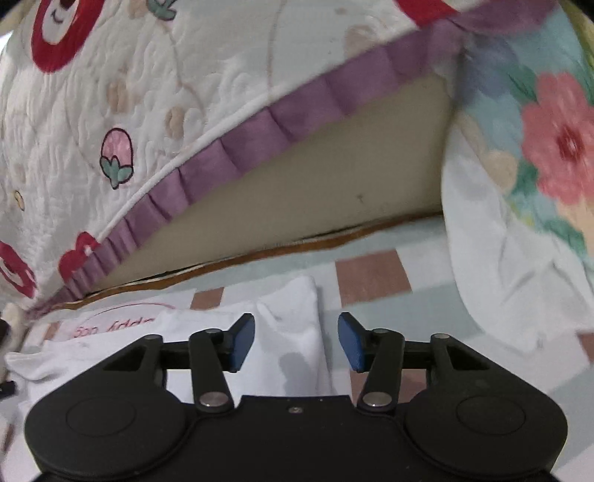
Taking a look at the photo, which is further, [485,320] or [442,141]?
[442,141]

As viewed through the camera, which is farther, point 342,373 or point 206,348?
point 342,373

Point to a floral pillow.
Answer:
(538, 155)

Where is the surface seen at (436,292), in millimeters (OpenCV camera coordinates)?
(130, 33, 231)

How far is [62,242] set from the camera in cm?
35.6

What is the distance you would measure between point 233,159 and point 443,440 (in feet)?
0.896

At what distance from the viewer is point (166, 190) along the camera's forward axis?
0.289 meters

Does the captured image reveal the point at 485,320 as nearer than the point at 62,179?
Yes

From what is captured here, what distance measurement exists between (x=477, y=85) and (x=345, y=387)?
1.003 ft

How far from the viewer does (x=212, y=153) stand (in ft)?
0.851

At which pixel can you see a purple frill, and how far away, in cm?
[230, 152], 25.7 cm

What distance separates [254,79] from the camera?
8.55 inches

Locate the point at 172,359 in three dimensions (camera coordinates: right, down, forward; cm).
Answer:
(-4.4, 3.7, 8.9)

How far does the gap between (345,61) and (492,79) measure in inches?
6.04

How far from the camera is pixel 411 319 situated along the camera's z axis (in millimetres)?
221

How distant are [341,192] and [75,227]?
403 mm

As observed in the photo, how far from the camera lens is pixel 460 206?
9.82 inches

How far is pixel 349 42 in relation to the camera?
179 mm

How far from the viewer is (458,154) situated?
0.244 m
